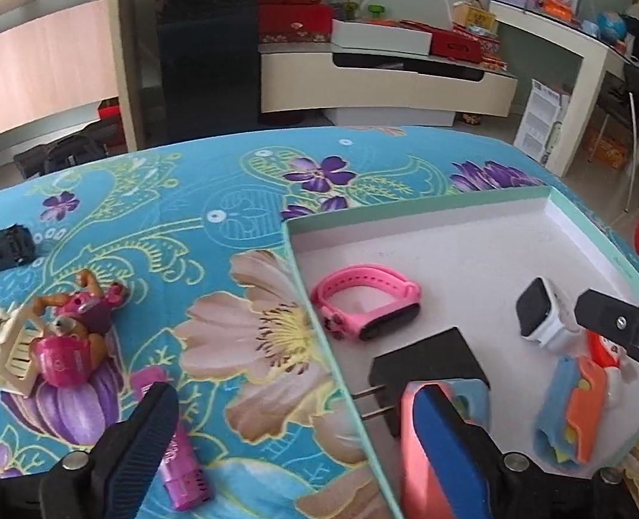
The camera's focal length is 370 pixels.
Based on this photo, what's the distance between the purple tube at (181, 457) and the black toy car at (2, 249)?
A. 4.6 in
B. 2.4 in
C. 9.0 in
C. 9.0 in
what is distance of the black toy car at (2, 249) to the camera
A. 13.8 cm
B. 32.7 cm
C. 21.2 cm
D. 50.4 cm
C. 21.2 cm
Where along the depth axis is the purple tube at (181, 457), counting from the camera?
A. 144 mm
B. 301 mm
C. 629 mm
A. 144 mm
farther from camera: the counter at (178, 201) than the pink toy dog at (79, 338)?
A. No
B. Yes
B. Yes
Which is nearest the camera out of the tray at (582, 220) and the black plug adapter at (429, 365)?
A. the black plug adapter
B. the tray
A. the black plug adapter
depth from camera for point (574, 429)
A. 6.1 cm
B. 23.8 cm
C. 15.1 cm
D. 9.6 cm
C. 15.1 cm
